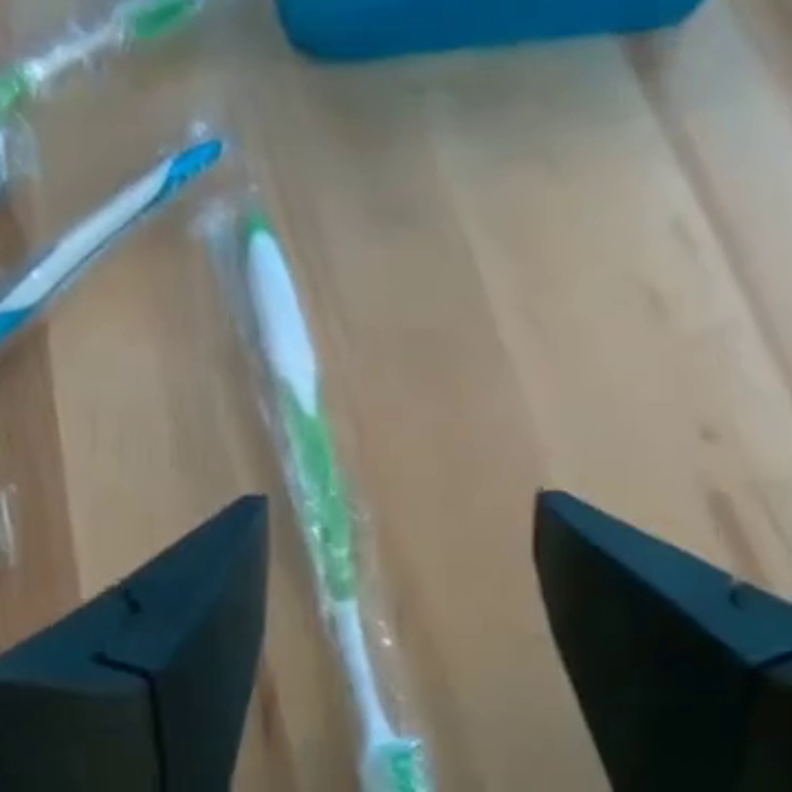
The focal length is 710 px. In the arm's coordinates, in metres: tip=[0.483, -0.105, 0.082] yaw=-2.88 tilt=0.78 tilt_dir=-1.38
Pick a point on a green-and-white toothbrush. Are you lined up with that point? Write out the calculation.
Green-and-white toothbrush: at (392, 751)
Going straight down, the gripper lands at: (361, 601)
Gap right in the picture ≈ 0.007 m
Gap up in the picture ≈ -0.036 m
Picture right, in the arm's axes = (cos(yaw), sin(yaw)) = (cos(-2.88), sin(-2.88)) = (-0.966, -0.259)
Picture up, in the arm's axes = (-sin(yaw), cos(yaw)) = (0.259, -0.966)
Move = gap right × picture right + gap up × picture up = 0.007 × (-0.966, -0.259) + (-0.036) × (0.259, -0.966) = (-0.016, 0.033) m
New position = tip + move = (0.483, -0.105) + (-0.016, 0.033) = (0.467, -0.072) m
Length of the move = √((-0.016)² + 0.033²) = 0.037 m
Lined up (within 0.02 m)? 0.037 ≥ 0.02, so no
